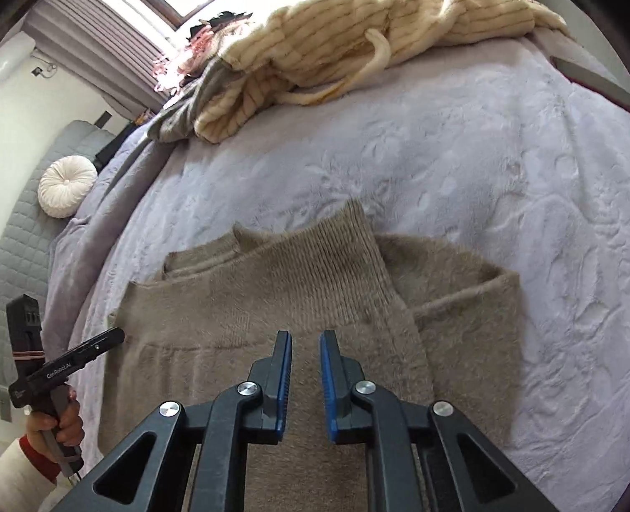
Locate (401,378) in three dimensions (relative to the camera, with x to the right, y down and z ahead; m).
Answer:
(0.042, 0.058, 0.109)

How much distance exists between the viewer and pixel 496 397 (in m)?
0.084

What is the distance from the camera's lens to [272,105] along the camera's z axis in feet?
1.092

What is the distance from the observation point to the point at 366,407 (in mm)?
69

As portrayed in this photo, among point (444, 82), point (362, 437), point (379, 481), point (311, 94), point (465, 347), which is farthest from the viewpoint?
point (311, 94)

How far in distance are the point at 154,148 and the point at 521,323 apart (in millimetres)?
668

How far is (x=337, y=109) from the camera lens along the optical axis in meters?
0.238

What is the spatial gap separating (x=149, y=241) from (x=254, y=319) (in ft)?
0.939

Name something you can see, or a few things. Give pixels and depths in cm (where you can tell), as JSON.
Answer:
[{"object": "grey headboard", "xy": [15, 257]}, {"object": "sweater", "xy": [269, 307], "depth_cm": 16.6}, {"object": "round white cushion", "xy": [67, 186]}]

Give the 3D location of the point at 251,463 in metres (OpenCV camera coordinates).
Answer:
(-0.039, 0.130, 0.119)

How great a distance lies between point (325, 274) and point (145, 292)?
0.246 metres

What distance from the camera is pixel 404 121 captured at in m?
0.188

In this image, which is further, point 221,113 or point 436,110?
point 221,113

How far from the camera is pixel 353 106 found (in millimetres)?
228

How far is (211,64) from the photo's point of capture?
0.827 ft

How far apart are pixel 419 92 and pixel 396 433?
26.9 centimetres

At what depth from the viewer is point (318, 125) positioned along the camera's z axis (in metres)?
0.236

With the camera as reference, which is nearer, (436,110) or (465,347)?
(465,347)
